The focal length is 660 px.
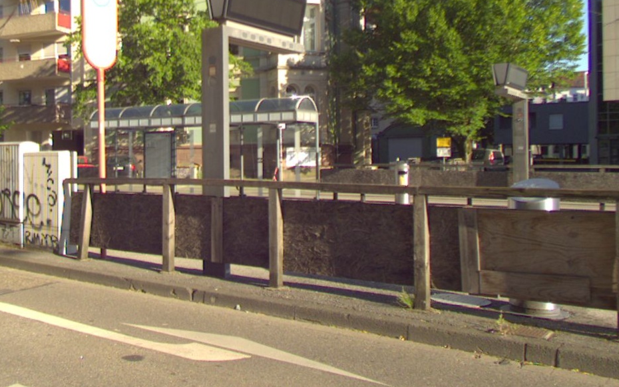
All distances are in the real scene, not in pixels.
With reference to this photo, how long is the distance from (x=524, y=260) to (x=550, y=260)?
0.58ft

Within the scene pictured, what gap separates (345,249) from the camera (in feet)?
20.3

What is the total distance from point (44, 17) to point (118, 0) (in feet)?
110

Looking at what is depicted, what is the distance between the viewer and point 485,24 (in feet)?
97.4

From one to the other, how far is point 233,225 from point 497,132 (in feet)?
227

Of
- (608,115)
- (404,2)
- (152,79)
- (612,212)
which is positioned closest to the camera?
(612,212)

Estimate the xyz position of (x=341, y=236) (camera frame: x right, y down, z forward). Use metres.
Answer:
(0.26, 0.38, 6.29)

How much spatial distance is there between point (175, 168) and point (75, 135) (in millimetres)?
26030

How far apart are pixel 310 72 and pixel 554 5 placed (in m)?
11.5

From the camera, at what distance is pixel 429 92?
33.3 meters

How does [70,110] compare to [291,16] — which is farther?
[70,110]

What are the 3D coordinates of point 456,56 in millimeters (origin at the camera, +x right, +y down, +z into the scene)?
(6141, -5763, 30175)

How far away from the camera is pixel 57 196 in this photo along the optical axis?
8.15 m

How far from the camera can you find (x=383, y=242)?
19.9 feet

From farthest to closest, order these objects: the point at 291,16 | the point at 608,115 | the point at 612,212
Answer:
the point at 608,115
the point at 291,16
the point at 612,212

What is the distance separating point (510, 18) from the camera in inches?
1182

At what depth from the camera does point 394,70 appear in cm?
3048

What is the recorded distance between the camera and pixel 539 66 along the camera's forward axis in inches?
1336

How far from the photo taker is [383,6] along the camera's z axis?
3361 centimetres

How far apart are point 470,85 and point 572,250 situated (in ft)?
86.6

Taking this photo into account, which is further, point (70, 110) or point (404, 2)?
point (70, 110)

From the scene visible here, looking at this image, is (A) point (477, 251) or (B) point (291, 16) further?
(B) point (291, 16)

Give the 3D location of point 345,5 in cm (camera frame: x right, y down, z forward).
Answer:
(209, -1107, 4092)
